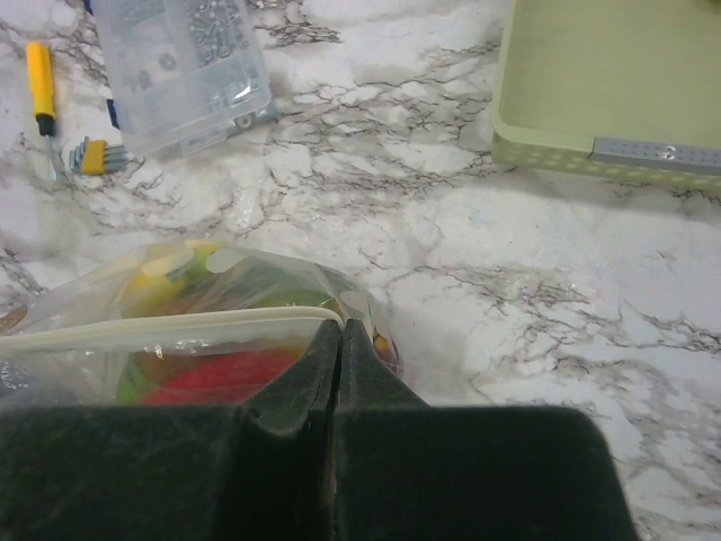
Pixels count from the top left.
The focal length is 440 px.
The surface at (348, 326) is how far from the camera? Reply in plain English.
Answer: Around 5.4 inches.
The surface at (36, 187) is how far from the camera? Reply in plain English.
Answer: Around 17.2 inches.
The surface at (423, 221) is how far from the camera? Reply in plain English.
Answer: Around 14.5 inches.
